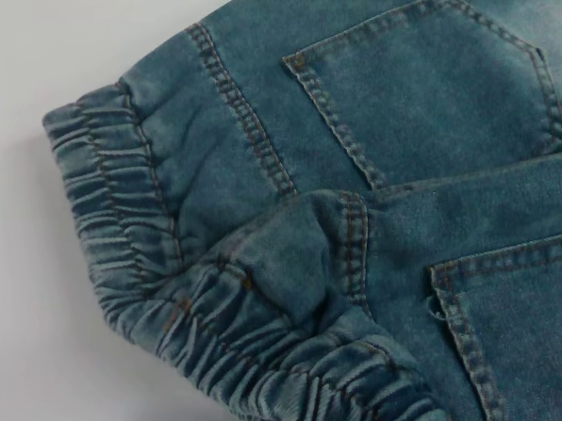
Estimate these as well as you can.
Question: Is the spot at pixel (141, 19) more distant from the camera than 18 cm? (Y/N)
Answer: Y

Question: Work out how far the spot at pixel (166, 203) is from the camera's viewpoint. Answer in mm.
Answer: 303

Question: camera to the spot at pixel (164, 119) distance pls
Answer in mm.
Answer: 317

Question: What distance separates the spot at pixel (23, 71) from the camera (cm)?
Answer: 33.5

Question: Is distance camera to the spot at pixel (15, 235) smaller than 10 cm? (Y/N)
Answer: N

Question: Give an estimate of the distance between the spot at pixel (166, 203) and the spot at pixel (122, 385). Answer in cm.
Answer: 9.3

